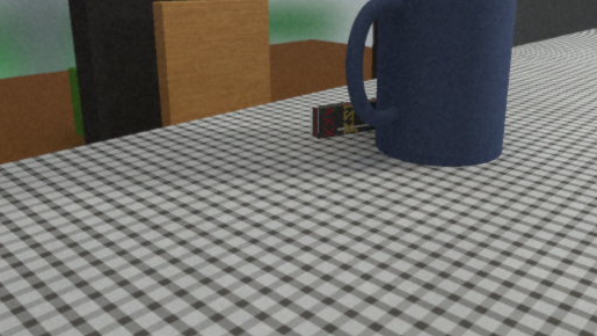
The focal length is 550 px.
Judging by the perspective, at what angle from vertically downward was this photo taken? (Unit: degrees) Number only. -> 69
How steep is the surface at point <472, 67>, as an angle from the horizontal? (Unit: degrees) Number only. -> 90
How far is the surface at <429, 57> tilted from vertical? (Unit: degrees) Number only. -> 0
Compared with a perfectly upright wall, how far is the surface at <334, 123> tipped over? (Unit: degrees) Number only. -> 0
